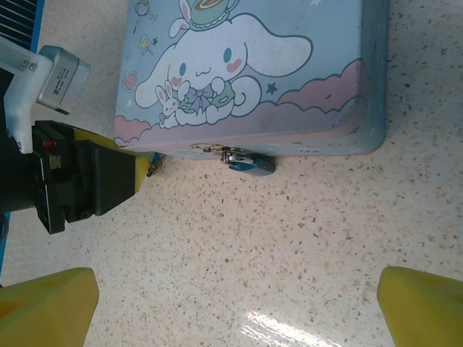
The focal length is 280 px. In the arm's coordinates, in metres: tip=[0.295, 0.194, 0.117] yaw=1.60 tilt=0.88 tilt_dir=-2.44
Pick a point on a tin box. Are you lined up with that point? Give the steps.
Tin box: pixel (253, 65)
Spot straight below the gripper: (338, 255)
Error right in the picture ≈ -0.009 m
Error up in the picture ≈ 0.096 m
Picture right, in the arm's axes = (cos(yaw), sin(yaw)) = (cos(1.60), sin(1.60)) = (-0.029, 1.000)
Picture up, in the arm's axes = (-sin(yaw), cos(yaw)) = (-1.000, -0.029)
Move = error right · picture right + error up · picture up = -0.009 · (-0.029, 1.000) + 0.096 · (-1.000, -0.029) = (-0.096, -0.012) m
Target = tip + move = (0.295, 0.194) + (-0.096, -0.012) = (0.199, 0.182) m
Length of the move = √((-0.096)² + (-0.012)²) = 0.097 m
Lined up (within 0.02 m)? 0.097 ≥ 0.02, so no
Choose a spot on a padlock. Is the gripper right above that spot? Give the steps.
Padlock: pixel (249, 163)
Spot straight below the gripper: (338, 255)
Error right in the picture ≈ -0.043 m
Error up in the picture ≈ 0.060 m
Picture right, in the arm's axes = (cos(yaw), sin(yaw)) = (cos(1.60), sin(1.60)) = (-0.029, 1.000)
Picture up, in the arm's axes = (-sin(yaw), cos(yaw)) = (-1.000, -0.029)
Move = error right · picture right + error up · picture up = -0.043 · (-0.029, 1.000) + 0.060 · (-1.000, -0.029) = (-0.059, -0.045) m
Target = tip + move = (0.295, 0.194) + (-0.059, -0.045) = (0.236, 0.149) m
Length of the move = √((-0.059)² + (-0.045)²) = 0.074 m
Lined up (within 0.02 m)? 0.074 ≥ 0.02, so no
